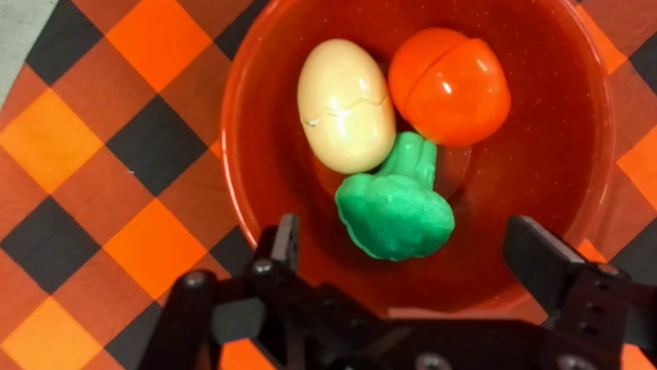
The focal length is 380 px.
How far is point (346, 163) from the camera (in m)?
0.176
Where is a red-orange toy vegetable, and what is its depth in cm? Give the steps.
Location: (453, 88)
Edge pixels: (414, 34), (484, 139)
Size in pixels = √((484 - 414)² + (139 - 34)²) = 126 px
Physical size ≈ 5.7 cm
Depth = focal length × physical size / size in pixels = 380 × 5.7 / 126 = 17.2 cm
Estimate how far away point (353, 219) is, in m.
0.177
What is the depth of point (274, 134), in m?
0.192
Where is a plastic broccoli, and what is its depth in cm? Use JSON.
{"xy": [395, 218], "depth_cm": 16.6}
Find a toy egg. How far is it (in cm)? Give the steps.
Location: (346, 108)
Edge pixels: (325, 41), (363, 172)
Size in pixels = √((363 - 325)² + (172 - 41)²) = 136 px
Physical size ≈ 6.4 cm
Depth = focal length × physical size / size in pixels = 380 × 6.4 / 136 = 17.9 cm
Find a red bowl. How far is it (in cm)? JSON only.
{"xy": [548, 144], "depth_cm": 17.4}
